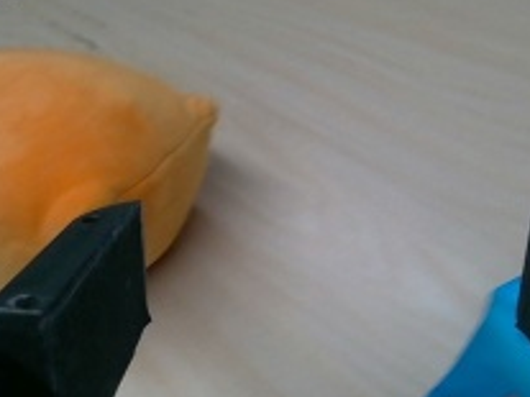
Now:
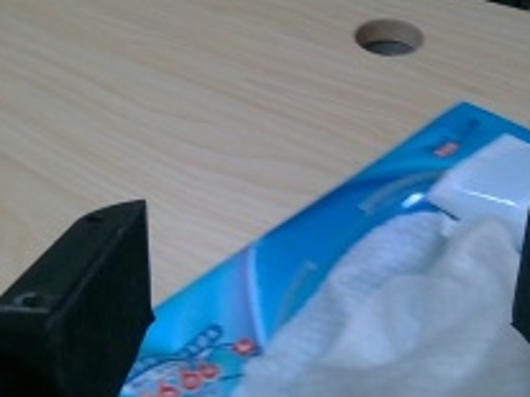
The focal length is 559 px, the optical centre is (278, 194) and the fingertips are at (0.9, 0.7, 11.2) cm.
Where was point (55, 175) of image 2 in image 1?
[345, 142]
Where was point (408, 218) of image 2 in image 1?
out of view
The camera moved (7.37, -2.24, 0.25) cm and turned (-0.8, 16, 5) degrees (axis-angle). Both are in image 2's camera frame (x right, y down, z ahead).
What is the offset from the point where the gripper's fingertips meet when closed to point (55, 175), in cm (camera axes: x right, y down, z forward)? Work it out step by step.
Same point in image 1: (345, 142)
Lens distortion: small
With the camera's turn undone = (345, 142) rotated by (0.8, -16, -5) degrees = (183, 135)
Disparity in x = 183 - 55 = 128 px
Pixels from centre = 183 - 278 = -95 px
Depth = (focal length * move right - pixels from centre * move ahead) / disparity = (559 * 7.37 - (-95) * 0.25) / 128 = (4119.83 - (-23.75)) / 128 = 4143.58 / 128 = 32.4 cm
Right of the camera = (x - centre x) * depth / focal length = (55 - 278) * 32.4 / 559 = -12.9 cm
Down from the camera = (y - centre y) * depth / focal length = (175 - 194) * 32.4 / 559 = -1.1 cm
Offset = (right, down, depth) - fingertips = (-12.9, -1.1, 32.4) - (0.9, 0.7, 11.2) = (-13.8, -1.8, 21.2) cm
Would the fingertips close on that exact spot? no
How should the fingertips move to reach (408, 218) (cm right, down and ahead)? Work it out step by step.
Same point in image 1: out of view, so can't triangulate
Estimated depth: about 18.9 cm
Right of the camera = (x - centre x) * depth / focal length = (408 - 278) * 18.9 / 559 = 4.4 cm
Down from the camera = (y - centre y) * depth / focal length = (218 - 194) * 18.9 / 559 = 0.8 cm
Offset = (right, down, depth) - fingertips = (4.4, 0.8, 18.9) - (0.9, 0.7, 11.2) = (3.5, 0.1, 7.7) cm
Would the fingertips close on that exact spot? no
